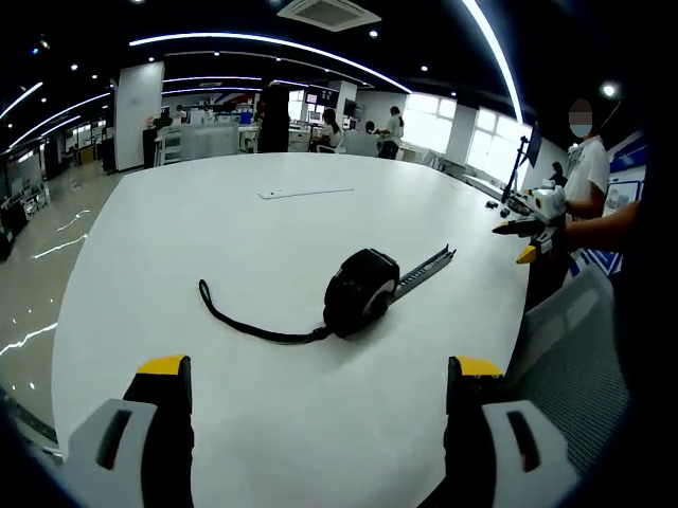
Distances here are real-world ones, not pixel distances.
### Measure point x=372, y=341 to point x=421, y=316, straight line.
8.6 cm.

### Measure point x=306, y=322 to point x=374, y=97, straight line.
800.0 cm.

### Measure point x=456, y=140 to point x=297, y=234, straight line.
628.3 cm.

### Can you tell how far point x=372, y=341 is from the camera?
23.3 cm.

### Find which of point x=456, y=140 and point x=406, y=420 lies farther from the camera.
Point x=456, y=140.

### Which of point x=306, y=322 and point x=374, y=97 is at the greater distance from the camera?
Point x=374, y=97.

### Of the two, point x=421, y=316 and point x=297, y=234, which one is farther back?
Point x=297, y=234.

